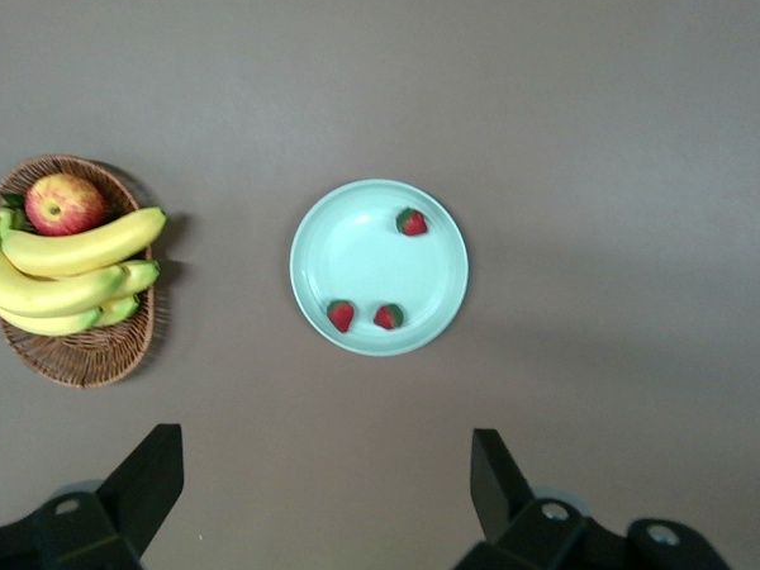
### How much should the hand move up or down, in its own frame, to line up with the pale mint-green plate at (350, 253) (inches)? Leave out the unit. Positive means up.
1.8

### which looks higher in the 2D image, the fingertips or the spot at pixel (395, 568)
the fingertips

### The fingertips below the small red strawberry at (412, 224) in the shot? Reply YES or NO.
YES

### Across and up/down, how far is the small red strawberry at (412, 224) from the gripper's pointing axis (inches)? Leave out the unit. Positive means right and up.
(2.7, 3.2)

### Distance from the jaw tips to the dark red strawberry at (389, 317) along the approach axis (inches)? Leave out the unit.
15.4

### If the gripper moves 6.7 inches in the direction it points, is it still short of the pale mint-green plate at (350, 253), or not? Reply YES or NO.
YES

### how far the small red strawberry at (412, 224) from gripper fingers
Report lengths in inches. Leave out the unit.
15.6

